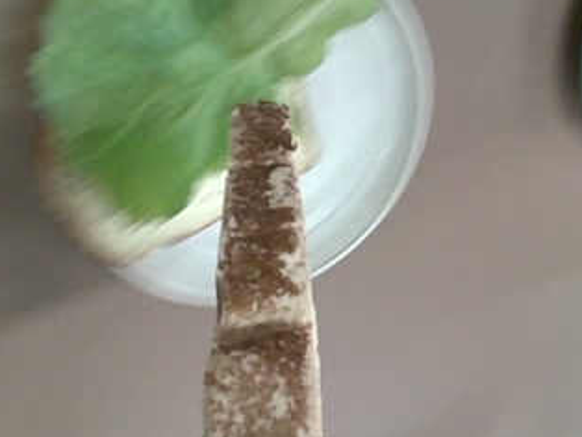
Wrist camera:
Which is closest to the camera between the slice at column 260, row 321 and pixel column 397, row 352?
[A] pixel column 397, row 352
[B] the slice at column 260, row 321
[B] the slice at column 260, row 321
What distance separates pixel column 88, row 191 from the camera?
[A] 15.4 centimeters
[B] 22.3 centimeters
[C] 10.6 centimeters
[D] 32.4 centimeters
[D] 32.4 centimeters
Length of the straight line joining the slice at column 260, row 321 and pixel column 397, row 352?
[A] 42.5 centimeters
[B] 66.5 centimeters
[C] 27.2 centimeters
[A] 42.5 centimeters
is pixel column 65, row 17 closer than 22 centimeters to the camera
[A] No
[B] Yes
[A] No
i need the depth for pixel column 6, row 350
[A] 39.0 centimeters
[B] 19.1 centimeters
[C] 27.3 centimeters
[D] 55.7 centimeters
[A] 39.0 centimeters
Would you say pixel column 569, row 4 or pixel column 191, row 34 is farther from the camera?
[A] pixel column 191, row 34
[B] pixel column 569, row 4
[B] pixel column 569, row 4
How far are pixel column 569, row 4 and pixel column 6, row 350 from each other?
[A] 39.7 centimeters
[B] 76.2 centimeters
[A] 39.7 centimeters
